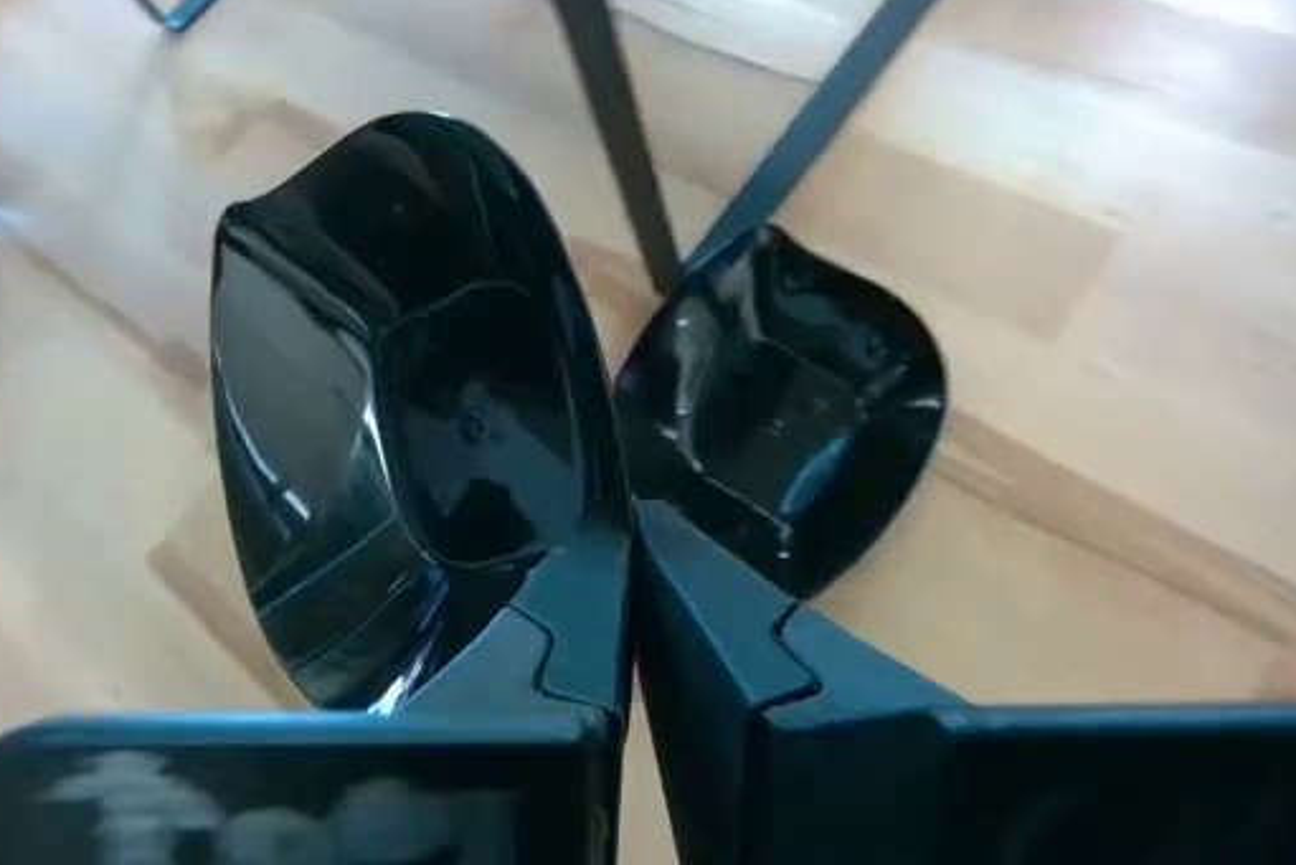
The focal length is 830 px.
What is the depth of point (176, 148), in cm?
36.9
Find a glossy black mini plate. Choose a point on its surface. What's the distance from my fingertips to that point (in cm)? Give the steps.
Where the fingertips would meet: at (647, 545), depth ≈ 10.9 cm
Glossy black mini plate: at (782, 386), depth ≈ 23.0 cm
Ahead = object depth - fingertip depth = 23.0 - 10.9 = 12.1 cm
Right of the fingertips ≈ 4.9 cm
Down from the fingertips ≈ -2.3 cm
Straight-line distance = √(ahead² + right² + down²) = √(12.1² + 4.9² + (-2.3)²) = 13.3 cm
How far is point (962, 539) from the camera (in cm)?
22.1
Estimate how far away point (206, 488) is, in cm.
29.2
